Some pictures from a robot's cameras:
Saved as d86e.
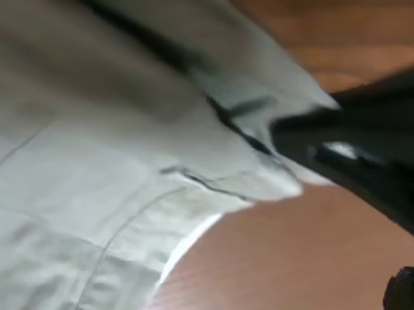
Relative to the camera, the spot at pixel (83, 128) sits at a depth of 9.0 inches.
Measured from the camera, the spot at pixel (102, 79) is 8.9 inches away.
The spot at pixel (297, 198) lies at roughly 10.9 inches from the camera.
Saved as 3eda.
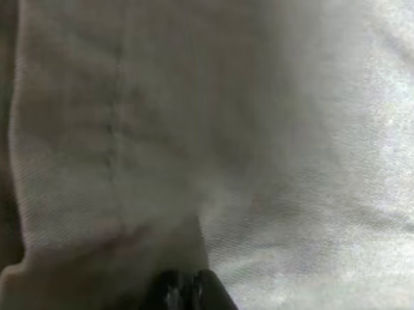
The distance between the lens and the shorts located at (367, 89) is 4.6 inches.
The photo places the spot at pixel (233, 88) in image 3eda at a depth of 4.1 inches.
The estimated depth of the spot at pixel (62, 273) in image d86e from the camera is 9.2 inches.
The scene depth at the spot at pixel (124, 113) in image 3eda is 3.8 inches.
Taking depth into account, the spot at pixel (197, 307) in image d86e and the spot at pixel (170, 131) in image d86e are 4.0 inches apart.
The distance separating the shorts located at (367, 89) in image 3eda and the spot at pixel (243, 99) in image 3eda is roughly 1.3 inches.
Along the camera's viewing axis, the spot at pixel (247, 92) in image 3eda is 4.2 inches out.
